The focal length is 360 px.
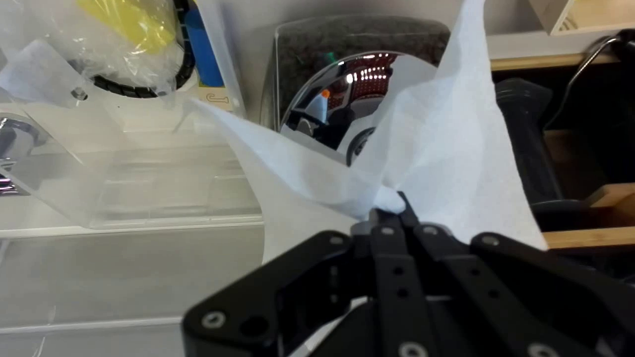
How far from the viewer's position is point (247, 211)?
41.2 cm

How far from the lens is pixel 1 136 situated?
0.401m

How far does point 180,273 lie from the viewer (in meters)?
0.396

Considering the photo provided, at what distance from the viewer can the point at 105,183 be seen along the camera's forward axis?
435mm

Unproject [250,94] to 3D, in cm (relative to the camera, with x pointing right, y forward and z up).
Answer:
(-7.2, 37.5, 8.8)

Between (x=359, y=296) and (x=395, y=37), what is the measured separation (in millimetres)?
191

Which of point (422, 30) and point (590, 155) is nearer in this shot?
point (422, 30)

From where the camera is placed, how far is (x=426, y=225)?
0.132 m

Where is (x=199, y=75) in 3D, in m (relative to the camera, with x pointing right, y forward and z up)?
(-0.109, 0.327, 0.094)

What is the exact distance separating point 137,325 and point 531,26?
476mm

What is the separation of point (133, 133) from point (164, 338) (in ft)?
1.324

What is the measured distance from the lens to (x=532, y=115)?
365 millimetres

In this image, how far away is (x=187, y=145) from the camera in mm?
449

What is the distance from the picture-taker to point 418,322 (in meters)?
0.076

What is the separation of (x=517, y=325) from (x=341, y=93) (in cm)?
17.6

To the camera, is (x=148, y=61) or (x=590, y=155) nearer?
(x=148, y=61)

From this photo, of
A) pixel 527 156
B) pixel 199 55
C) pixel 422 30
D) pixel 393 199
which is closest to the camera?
pixel 393 199
